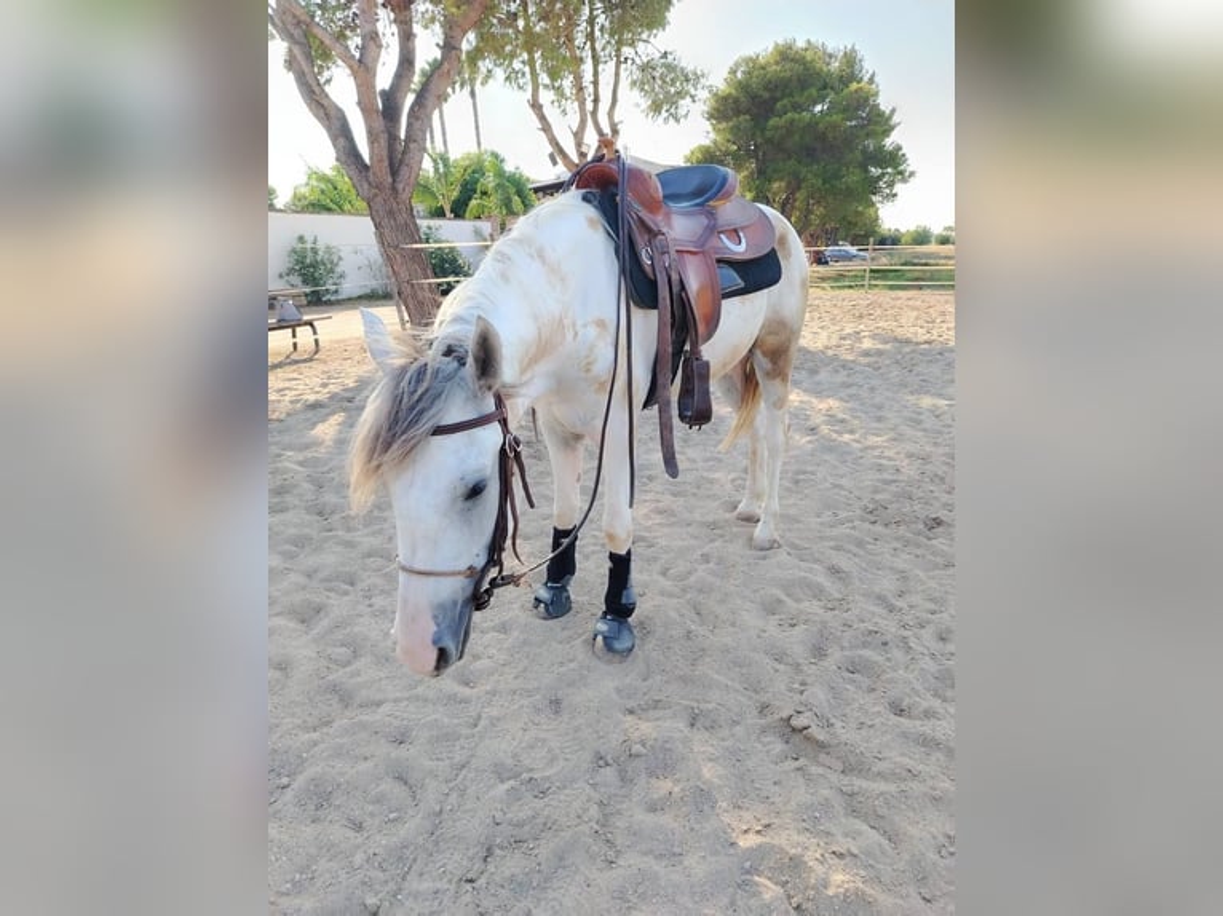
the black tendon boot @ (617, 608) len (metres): 0.3
